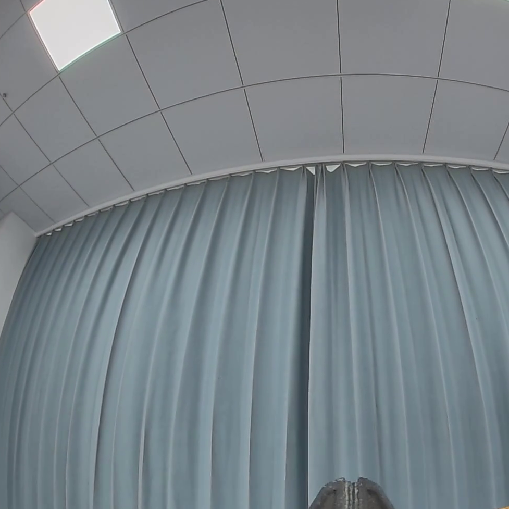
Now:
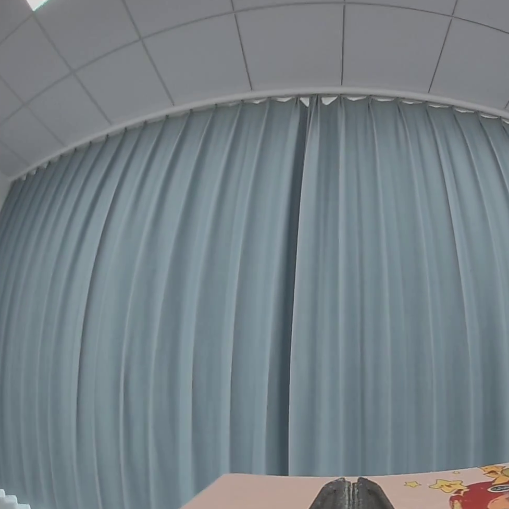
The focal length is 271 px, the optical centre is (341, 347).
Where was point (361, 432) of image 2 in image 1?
[380, 484]
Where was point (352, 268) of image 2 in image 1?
[363, 324]
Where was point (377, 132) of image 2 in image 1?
[378, 194]
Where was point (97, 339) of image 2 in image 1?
[119, 393]
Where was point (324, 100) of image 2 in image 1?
[329, 168]
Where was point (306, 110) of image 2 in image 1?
[313, 177]
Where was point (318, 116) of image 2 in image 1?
[324, 182]
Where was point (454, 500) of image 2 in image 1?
out of view
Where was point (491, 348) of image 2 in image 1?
[503, 391]
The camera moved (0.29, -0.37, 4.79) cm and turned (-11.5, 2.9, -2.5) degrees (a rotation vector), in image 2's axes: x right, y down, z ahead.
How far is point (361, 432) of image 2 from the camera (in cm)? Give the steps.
Match in image 1: (380, 484)
Lens distortion: too large to triangulate
Depth: about 114.5 cm
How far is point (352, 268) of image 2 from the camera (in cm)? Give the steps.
Match in image 1: (363, 324)
Lens distortion: small
Without the rotation = (363, 324) rotated by (11.5, -2.9, 2.5) degrees = (352, 268)
Parallax in x = 352 - 352 = 0 px, too small to triangulate
Depth: about 122.4 cm
